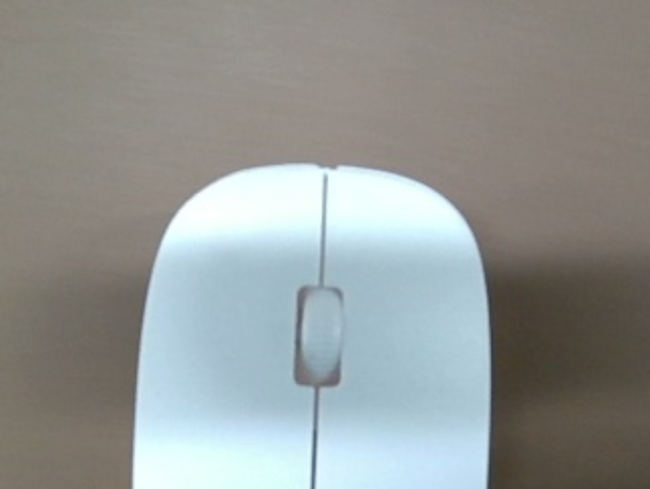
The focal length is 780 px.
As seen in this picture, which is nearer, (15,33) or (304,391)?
(304,391)

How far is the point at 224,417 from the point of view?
0.397 feet

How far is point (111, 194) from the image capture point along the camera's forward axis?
17.1 centimetres

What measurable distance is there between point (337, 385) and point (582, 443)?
7.6 cm

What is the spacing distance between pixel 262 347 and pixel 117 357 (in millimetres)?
63

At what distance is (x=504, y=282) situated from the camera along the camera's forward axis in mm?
167

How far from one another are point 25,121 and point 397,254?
0.09 metres

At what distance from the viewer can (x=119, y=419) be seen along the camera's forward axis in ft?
0.57

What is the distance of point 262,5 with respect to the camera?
166 millimetres

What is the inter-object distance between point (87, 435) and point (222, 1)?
0.10m

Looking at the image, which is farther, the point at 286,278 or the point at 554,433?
the point at 554,433

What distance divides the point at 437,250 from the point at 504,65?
0.179 ft

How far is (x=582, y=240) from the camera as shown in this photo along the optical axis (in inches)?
6.52

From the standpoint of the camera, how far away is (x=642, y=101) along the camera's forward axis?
163 mm

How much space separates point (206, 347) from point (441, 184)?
6.8 centimetres

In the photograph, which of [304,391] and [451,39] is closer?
[304,391]

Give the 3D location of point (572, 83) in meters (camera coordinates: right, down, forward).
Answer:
(0.052, -0.033, 0.163)

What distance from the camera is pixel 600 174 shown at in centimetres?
16.4

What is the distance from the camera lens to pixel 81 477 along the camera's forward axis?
0.18m

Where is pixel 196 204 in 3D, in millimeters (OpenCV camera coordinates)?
(-21, -6, 130)

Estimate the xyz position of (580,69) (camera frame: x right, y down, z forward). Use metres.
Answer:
(0.053, -0.036, 0.163)
